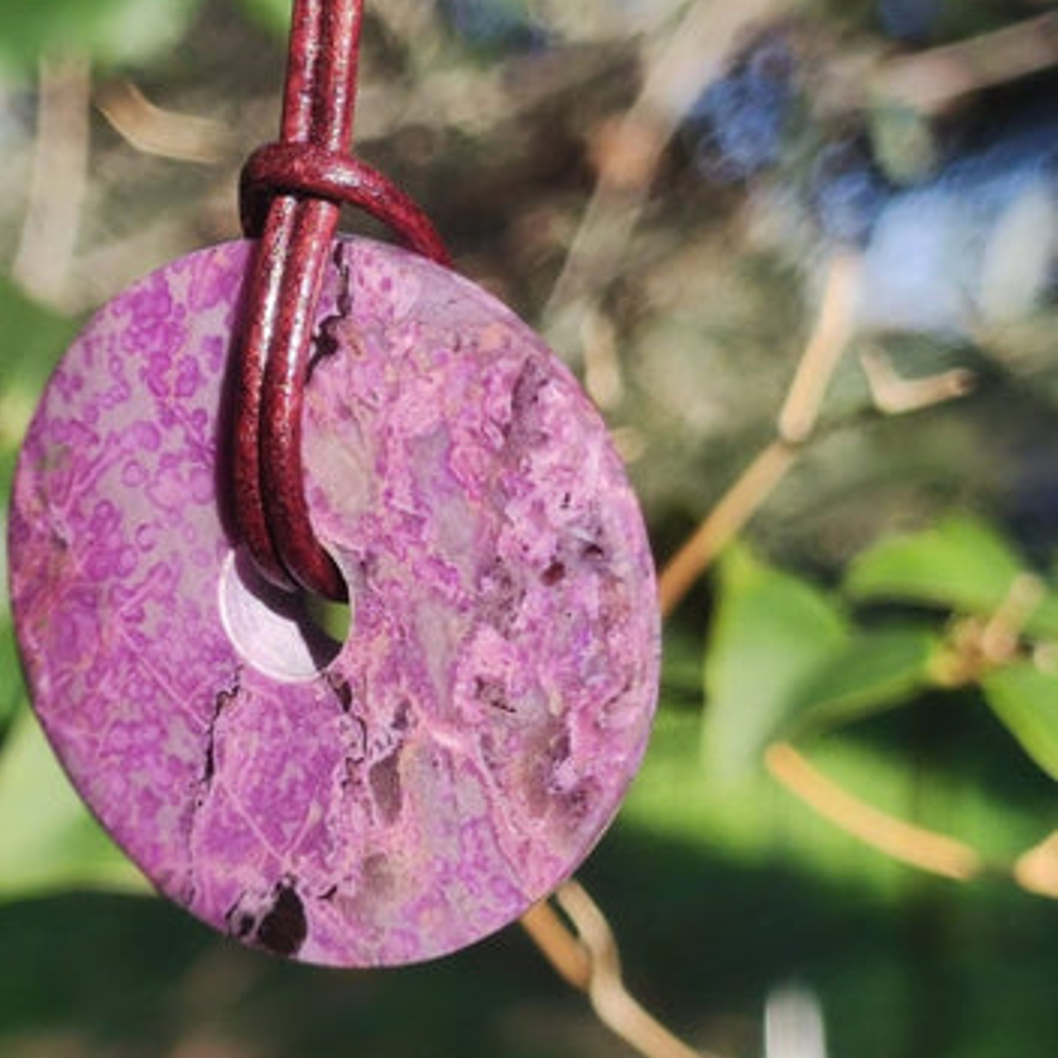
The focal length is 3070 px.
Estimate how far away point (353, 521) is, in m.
0.163
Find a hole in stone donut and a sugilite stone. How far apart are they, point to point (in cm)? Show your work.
Hole in stone donut: at (278, 623), depth ≈ 16.8 cm
Sugilite stone: at (431, 638), depth ≈ 16.2 cm
Offset in the image plane ≈ 0.8 cm
Depth offset = 16.8 − 16.2 = 0.6 cm
Total distance = √(offset in the image plane² + depth offset²) = √(0.8² + 0.6²) = 1.0 cm
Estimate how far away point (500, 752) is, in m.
0.162
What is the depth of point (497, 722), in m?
0.162
